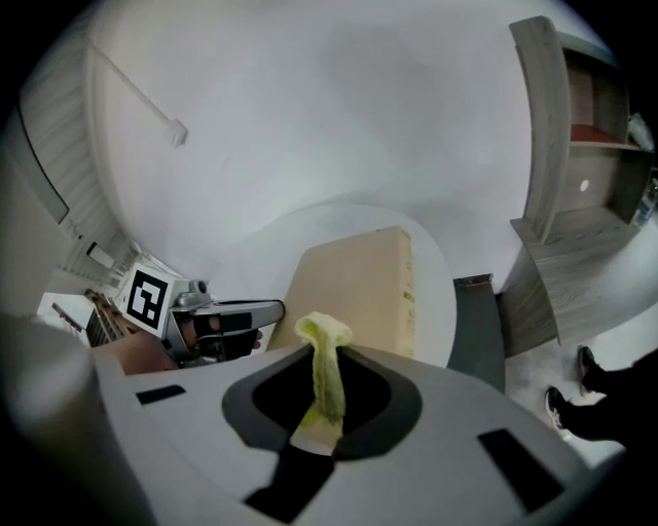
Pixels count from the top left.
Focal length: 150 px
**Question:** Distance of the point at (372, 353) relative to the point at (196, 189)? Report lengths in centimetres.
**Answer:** It comes to 94.2 centimetres.

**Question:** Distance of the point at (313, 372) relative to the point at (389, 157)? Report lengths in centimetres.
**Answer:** It comes to 49.1 centimetres.

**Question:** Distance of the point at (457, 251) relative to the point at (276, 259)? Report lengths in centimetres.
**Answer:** It comes to 70.7 centimetres.

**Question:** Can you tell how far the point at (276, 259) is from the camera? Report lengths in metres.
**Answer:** 0.422 metres.

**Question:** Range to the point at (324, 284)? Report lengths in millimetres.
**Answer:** Looks like 185 millimetres.

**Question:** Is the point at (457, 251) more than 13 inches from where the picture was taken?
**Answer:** yes

